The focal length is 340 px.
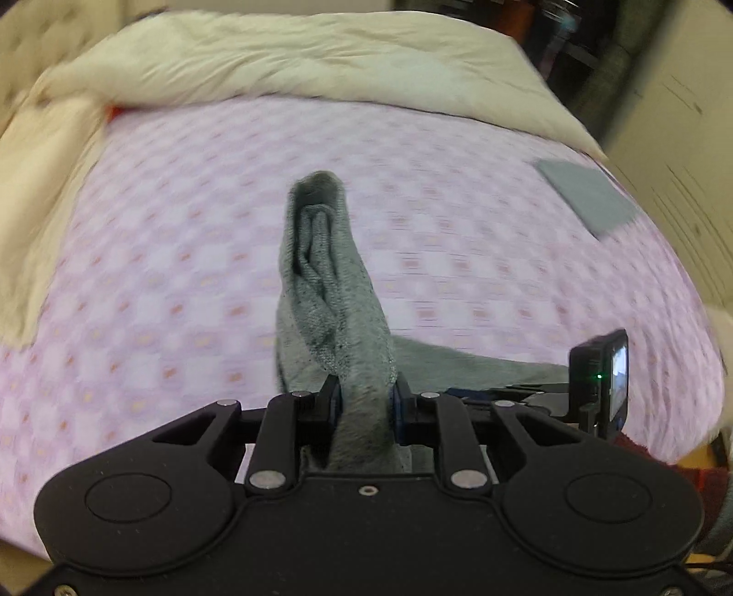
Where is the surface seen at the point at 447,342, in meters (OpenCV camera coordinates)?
(0.086, 0.040, 0.384)

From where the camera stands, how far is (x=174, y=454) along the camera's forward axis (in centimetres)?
6.2

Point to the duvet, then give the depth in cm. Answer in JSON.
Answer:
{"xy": [293, 60], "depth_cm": 65.4}

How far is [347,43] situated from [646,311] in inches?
37.22

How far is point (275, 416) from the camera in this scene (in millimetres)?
88

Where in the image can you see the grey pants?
(328, 294)

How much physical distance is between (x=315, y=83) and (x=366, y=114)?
5.94 inches

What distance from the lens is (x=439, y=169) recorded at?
57.7 cm

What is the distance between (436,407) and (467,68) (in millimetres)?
1012

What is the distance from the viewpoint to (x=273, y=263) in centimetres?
39.3

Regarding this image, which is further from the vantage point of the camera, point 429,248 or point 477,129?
point 477,129

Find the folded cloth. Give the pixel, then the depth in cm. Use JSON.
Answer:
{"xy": [586, 197], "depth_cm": 64.4}

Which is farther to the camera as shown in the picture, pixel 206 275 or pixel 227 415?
pixel 206 275

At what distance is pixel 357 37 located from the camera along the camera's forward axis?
0.748 m

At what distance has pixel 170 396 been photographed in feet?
0.928

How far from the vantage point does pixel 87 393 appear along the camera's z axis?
0.840ft

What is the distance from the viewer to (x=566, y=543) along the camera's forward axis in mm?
40

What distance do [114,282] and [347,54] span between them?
0.750 meters

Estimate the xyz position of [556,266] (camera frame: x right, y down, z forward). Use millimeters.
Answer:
(299, -64, 500)

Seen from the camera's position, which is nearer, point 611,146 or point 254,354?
point 254,354
